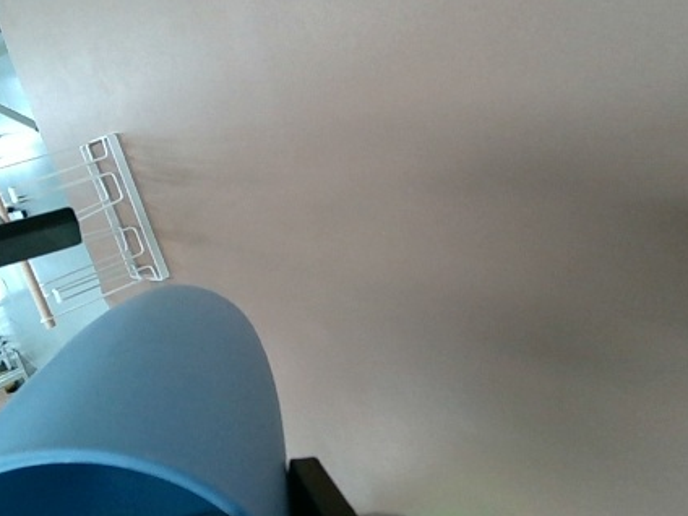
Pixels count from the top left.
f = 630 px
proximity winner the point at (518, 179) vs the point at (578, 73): The point at (578, 73)
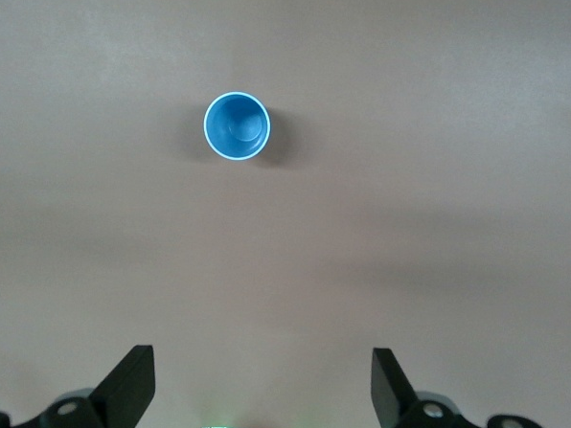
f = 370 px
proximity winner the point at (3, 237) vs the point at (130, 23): The point at (130, 23)
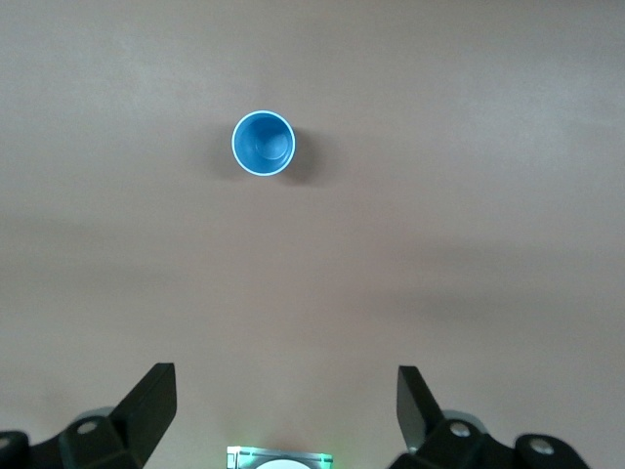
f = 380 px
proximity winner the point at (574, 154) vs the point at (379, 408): The point at (574, 154)
